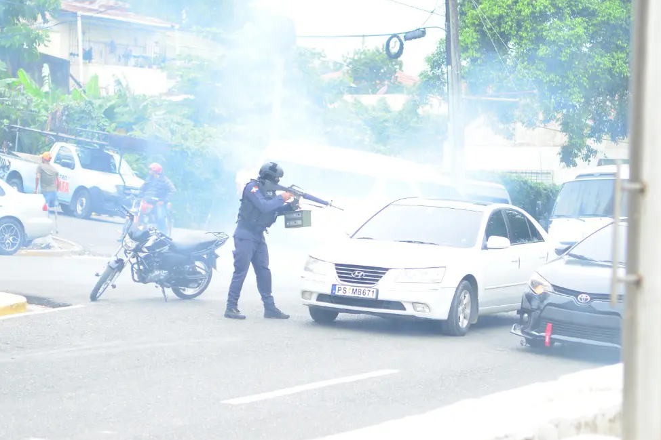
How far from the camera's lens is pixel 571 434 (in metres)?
4.44

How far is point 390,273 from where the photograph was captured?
11859mm

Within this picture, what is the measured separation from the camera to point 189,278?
46.1 feet

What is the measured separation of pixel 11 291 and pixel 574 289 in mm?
7334

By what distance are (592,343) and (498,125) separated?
93.6 ft

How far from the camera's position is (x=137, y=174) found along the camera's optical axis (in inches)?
1306

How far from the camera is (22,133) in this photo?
3407cm

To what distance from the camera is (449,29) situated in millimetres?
26866

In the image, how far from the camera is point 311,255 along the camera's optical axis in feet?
40.8

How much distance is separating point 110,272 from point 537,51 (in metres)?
20.9

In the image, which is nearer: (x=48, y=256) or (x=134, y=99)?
(x=48, y=256)

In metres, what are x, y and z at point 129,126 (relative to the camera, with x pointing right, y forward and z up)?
(-6.61, 35.99, 3.08)

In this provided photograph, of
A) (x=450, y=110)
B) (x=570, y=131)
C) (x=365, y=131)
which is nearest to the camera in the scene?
(x=450, y=110)

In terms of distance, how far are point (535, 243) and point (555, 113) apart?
19502 mm

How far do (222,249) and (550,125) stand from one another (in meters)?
32.5

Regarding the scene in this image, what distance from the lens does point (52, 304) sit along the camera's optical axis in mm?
13502

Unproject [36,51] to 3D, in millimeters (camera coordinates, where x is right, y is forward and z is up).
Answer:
(-11887, 44270, 6819)

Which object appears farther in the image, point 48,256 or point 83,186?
point 83,186

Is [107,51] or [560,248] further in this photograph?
[107,51]

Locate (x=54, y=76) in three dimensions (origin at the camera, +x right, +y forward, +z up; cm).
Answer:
(-1239, 4910, 646)

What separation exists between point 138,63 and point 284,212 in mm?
44179

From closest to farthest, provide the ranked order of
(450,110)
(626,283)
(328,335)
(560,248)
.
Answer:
(626,283) < (328,335) < (560,248) < (450,110)

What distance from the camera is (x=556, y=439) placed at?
433cm
